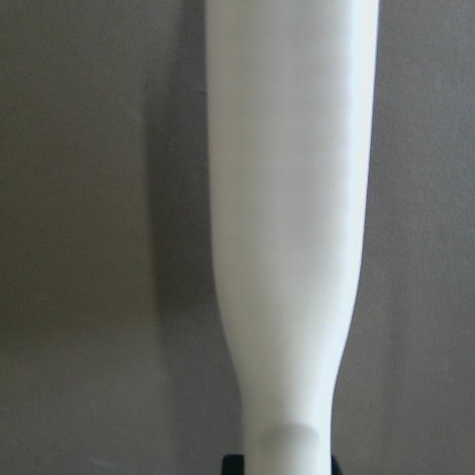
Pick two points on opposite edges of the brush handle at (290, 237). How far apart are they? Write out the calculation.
Actual span ≈ 3.9 cm
Endpoints: (213, 237), (361, 237)
Span in pixels = 361 - 213 = 148 px
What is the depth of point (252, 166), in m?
0.11
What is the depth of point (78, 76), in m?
0.17
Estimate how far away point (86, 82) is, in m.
0.17
